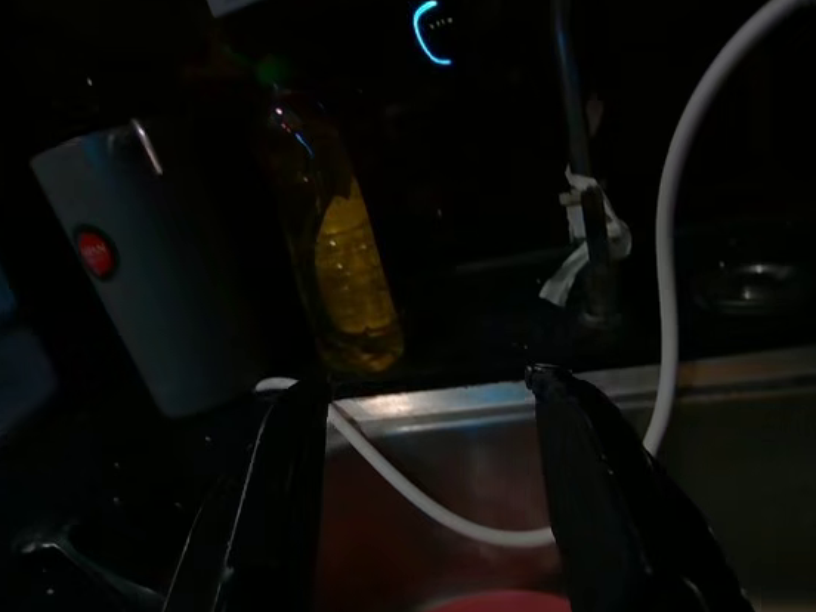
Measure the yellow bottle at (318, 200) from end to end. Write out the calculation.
Actual size ≈ 23.1 cm
Opposite edges: (288, 93), (368, 372)
Apparent size = √((368 - 288)² + (372 - 93)²) = 290 px
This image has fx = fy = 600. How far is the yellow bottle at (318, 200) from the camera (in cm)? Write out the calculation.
Depth = focal length × actual size / apparent size = 600 × 23.1 / 290 = 47.8 cm
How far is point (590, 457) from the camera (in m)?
0.080
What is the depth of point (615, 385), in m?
0.416
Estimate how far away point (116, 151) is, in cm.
43.2
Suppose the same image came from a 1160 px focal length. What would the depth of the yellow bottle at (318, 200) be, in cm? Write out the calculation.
Depth = focal length × actual size / apparent size = 1160 × 23.1 / 290 = 92.4 cm
